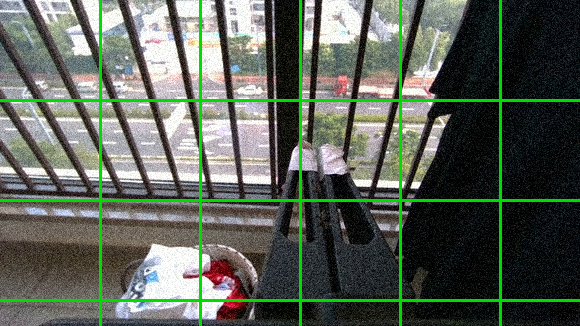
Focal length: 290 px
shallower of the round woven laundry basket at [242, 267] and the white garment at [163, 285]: white garment
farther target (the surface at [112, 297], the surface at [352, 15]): surface at [112, 297]
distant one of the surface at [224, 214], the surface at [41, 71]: surface at [224, 214]
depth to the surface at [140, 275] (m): 0.830
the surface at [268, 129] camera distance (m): 1.026
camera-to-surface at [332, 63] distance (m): 0.839
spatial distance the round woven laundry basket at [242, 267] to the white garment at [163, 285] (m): 0.242
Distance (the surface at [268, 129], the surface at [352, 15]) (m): 0.448
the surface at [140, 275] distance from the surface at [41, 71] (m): 0.695
